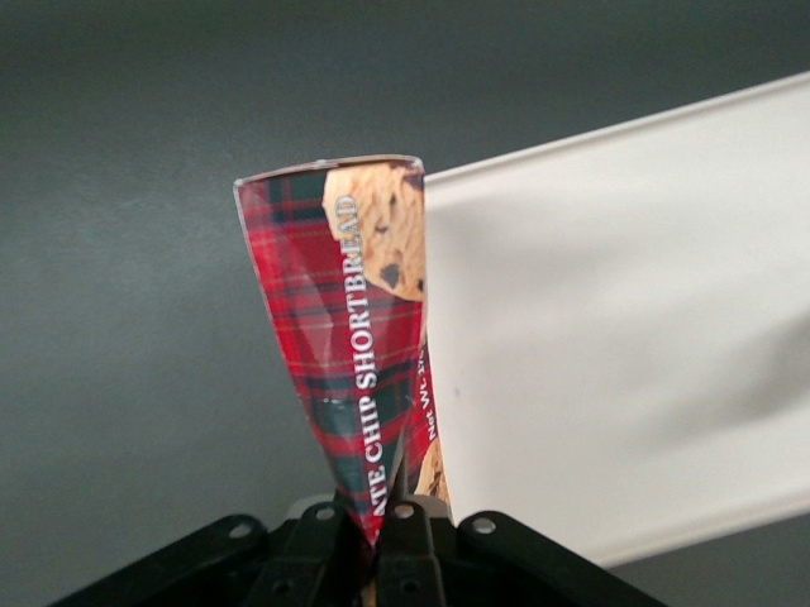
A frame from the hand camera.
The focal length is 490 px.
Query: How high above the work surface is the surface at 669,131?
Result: 0.000 metres
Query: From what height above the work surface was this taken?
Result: 0.291 metres
